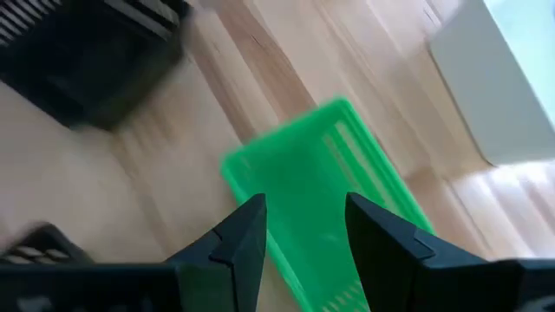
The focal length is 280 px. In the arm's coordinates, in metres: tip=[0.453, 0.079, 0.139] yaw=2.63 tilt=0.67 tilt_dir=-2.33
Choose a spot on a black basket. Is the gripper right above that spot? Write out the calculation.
Black basket: at (89, 50)
Spot straight below the gripper: (263, 224)
Offset right in the image ≈ -0.160 m
Offset up in the image ≈ 0.149 m
Image right, in the arm's axes = (cos(yaw), sin(yaw)) = (cos(2.63), sin(2.63)) = (-0.872, 0.490)
Image up, in the arm's axes = (-sin(yaw), cos(yaw)) = (-0.490, -0.872)
Move = offset right × image right + offset up × image up = -0.160 × (-0.872, 0.490) + 0.149 × (-0.490, -0.872) = (0.067, -0.208) m
New position = tip + move = (0.453, 0.079) + (0.067, -0.208) = (0.520, -0.129) m
Distance to move = √(0.067² + (-0.208)²) = 0.219 m
Lined up (within 0.02 m)? 0.219 ≥ 0.02, so no
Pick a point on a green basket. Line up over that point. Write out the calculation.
Green basket: at (318, 159)
Spot straight below the gripper: (263, 224)
Offset right in the image ≈ 0.053 m
Offset up in the image ≈ 0.062 m
Image right, in the arm's axes = (cos(yaw), sin(yaw)) = (cos(2.63), sin(2.63)) = (-0.872, 0.490)
Image up, in the arm's axes = (-sin(yaw), cos(yaw)) = (-0.490, -0.872)
Move = offset right × image right + offset up × image up = 0.053 × (-0.872, 0.490) + 0.062 × (-0.490, -0.872) = (-0.077, -0.028) m
New position = tip + move = (0.453, 0.079) + (-0.077, -0.028) = (0.376, 0.051) m
Distance to move = √((-0.077)² + (-0.028)²) = 0.082 m
Lined up before moving (within 0.02 m)? 0.082 ≥ 0.02, so no
